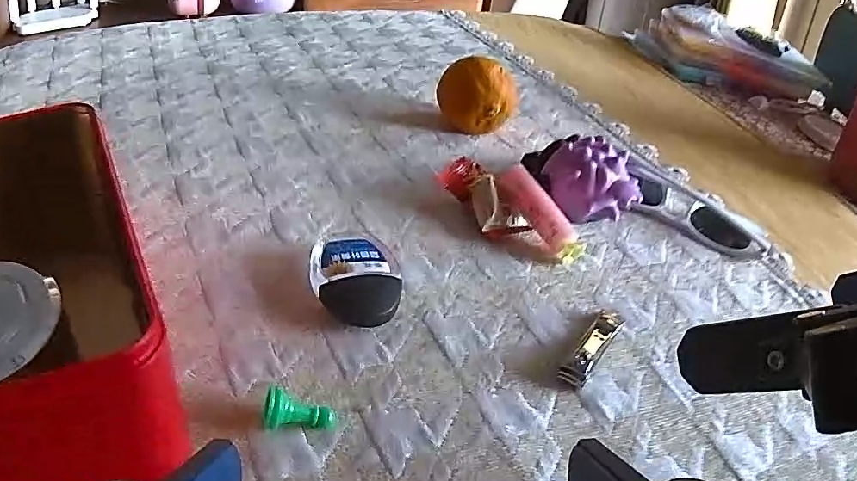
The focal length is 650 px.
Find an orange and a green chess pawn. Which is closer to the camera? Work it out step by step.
Orange: pixel (475, 95), depth: about 40.0 cm
Green chess pawn: pixel (299, 409), depth: about 22.6 cm
Compare the depths: 22.6 < 40.0
Closer: green chess pawn
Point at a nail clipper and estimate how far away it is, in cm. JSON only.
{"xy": [590, 351], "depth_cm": 27.2}
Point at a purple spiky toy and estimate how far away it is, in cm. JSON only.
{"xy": [590, 179], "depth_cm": 33.0}
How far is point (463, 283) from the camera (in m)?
0.304
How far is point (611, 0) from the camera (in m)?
1.762
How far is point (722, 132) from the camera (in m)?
0.519
